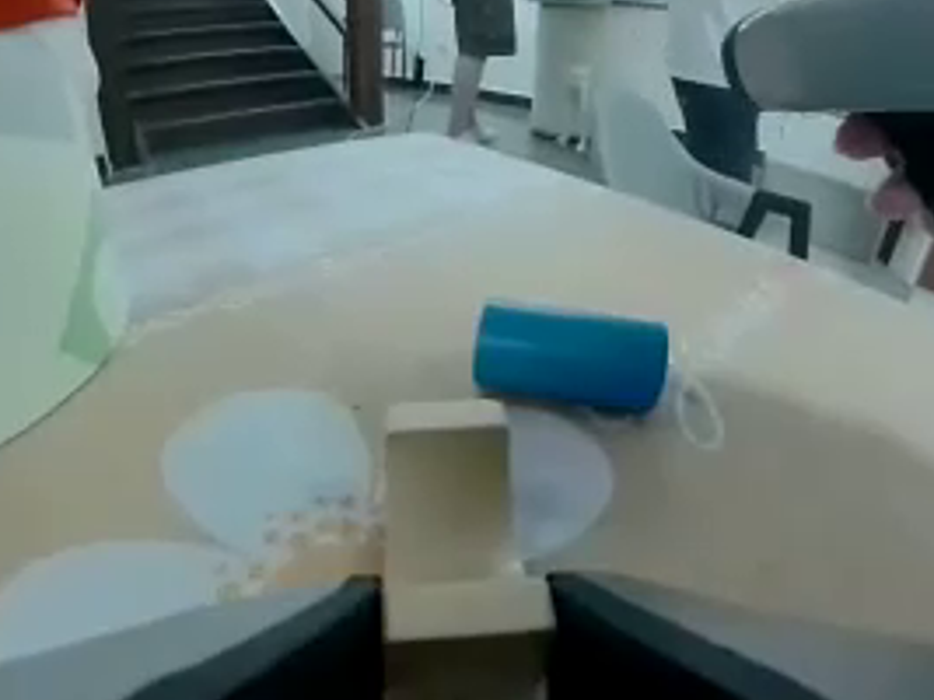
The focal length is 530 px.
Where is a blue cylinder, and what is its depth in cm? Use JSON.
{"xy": [575, 362], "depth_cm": 16.3}
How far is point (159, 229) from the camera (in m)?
0.303
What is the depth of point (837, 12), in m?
0.090
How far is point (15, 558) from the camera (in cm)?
10.9
